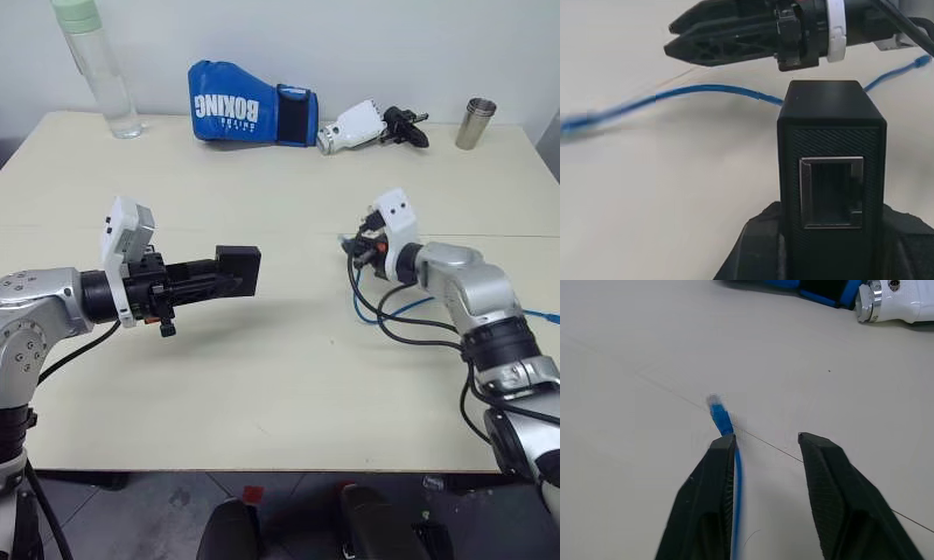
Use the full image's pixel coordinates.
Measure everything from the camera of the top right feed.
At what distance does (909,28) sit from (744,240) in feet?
0.662

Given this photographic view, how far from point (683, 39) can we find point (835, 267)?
23.5 centimetres

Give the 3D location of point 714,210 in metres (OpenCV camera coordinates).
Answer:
(-0.020, 0.045, 0.268)

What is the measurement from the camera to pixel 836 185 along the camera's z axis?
76 mm

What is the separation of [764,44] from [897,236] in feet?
0.713

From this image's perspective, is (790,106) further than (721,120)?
No

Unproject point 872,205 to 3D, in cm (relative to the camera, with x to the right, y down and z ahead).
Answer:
(2.3, 1.2, 7.6)

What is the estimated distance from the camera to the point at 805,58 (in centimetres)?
27.3

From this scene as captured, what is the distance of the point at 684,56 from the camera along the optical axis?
0.292 meters

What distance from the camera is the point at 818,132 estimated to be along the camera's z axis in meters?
0.076

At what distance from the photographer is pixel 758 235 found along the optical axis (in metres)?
0.078

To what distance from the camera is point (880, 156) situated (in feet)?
0.246

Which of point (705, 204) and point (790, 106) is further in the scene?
point (705, 204)

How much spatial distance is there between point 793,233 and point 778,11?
20.9 centimetres

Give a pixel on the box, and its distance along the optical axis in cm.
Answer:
(831, 192), 7.6 cm

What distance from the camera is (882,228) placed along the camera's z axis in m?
0.076

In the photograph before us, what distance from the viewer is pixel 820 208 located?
7.6cm
